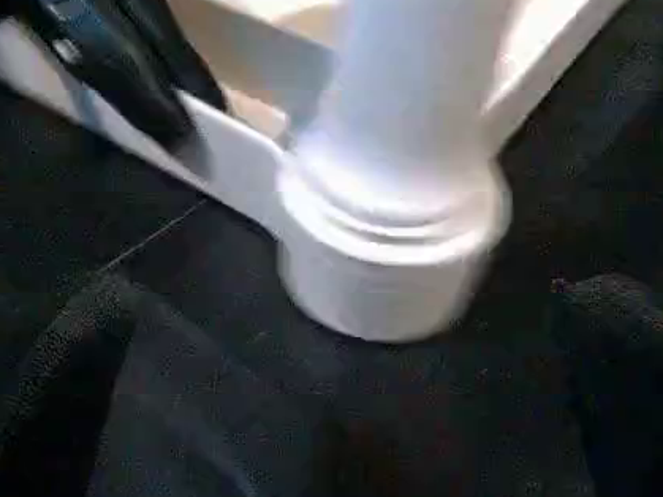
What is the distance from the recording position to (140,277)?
0.235 metres

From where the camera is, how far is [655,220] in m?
0.274

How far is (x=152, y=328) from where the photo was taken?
0.719ft

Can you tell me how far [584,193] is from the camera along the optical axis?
0.925 ft

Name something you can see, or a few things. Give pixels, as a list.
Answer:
- socket (386,260)
